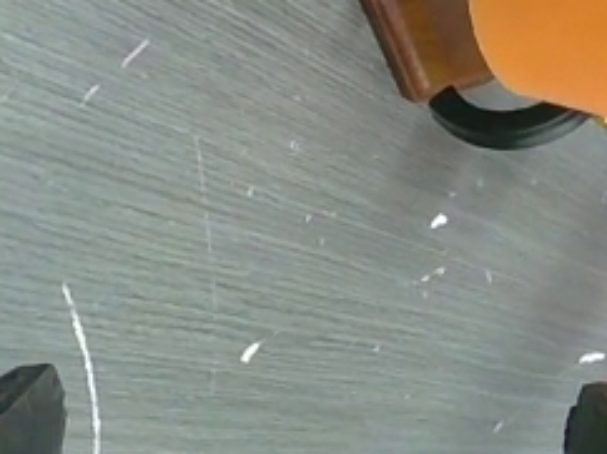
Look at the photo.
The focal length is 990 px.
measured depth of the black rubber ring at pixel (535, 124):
29.1 centimetres.
